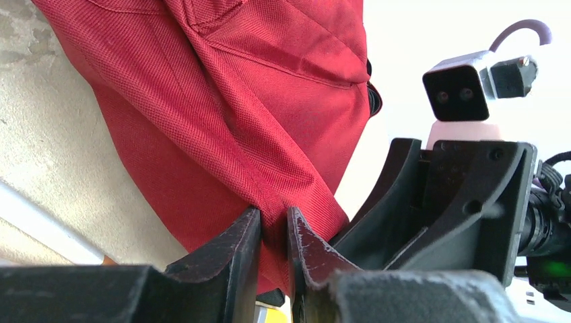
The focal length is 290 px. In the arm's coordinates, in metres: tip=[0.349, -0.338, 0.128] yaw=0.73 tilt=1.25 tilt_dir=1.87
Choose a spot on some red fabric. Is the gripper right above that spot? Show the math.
Red fabric: at (227, 79)
Where the gripper would land: (274, 210)
Gap right in the image ≈ -0.022 m
Gap up in the image ≈ 0.070 m
Image right, in the arm's axes = (cos(yaw), sin(yaw)) = (cos(0.73), sin(0.73)) = (0.745, 0.667)
Image up, in the arm's axes = (-sin(yaw), cos(yaw)) = (-0.667, 0.745)
Move = gap right × image right + gap up × image up = -0.022 × (0.745, 0.667) + 0.070 × (-0.667, 0.745) = (-0.063, 0.037) m
Goal = tip + move = (0.349, -0.338) + (-0.063, 0.037) = (0.286, -0.301) m
Distance to move = √((-0.063)² + 0.037²) = 0.073 m
Lined up (within 0.02 m)? 0.073 ≥ 0.02, so no
